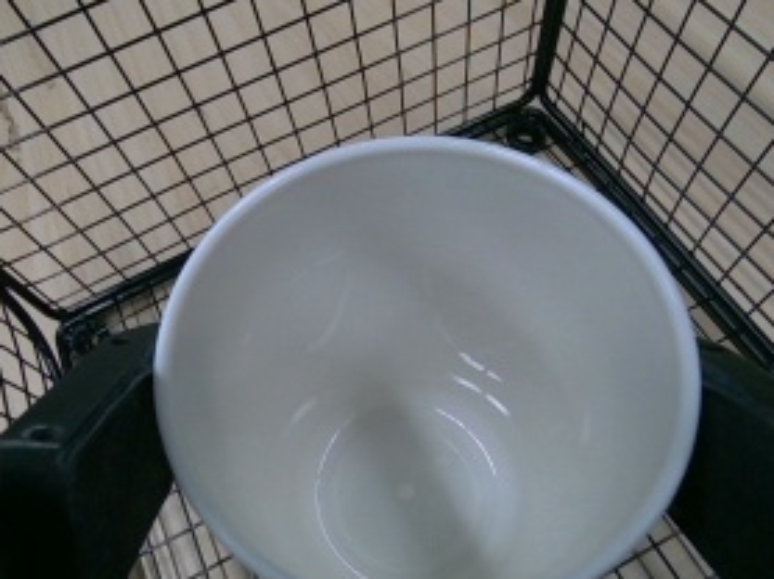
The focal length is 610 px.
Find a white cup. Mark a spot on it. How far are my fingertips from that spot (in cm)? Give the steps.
Where the fingertips would meet: at (392, 346), depth ≈ 11.2 cm
White cup: at (424, 360), depth ≈ 12.1 cm
Ahead = object depth − fingertip depth = 12.1 − 11.2 = 0.9 cm
Right of the fingertips ≈ 0.7 cm
Down from the fingertips ≈ 0.3 cm
Straight-line distance = √(ahead² + right² + down²) = √(0.9² + 0.7² + 0.3²) = 1.2 cm
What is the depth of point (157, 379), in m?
0.074
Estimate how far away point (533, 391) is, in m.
0.108
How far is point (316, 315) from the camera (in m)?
0.104
